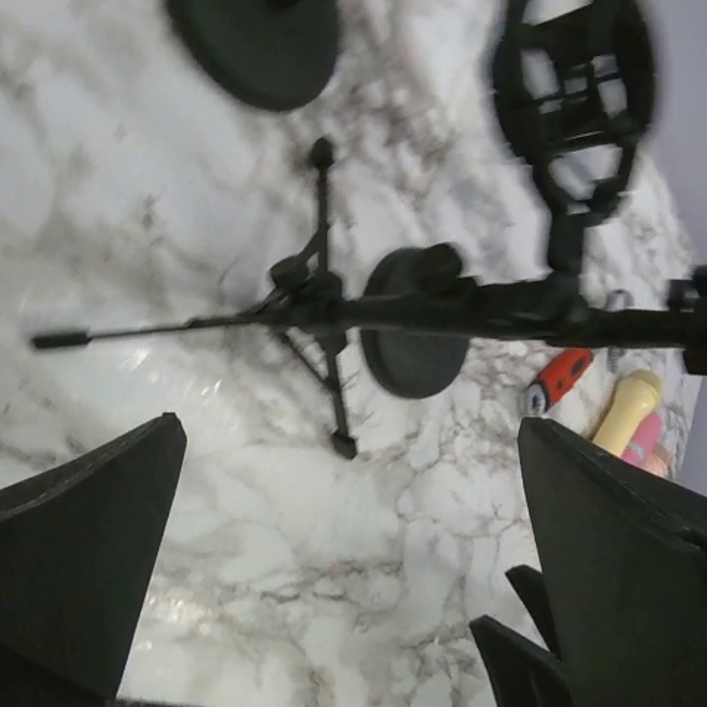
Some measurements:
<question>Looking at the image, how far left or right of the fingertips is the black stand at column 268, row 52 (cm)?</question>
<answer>5.3 left</answer>
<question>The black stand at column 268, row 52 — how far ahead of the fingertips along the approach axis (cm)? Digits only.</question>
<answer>24.1</answer>
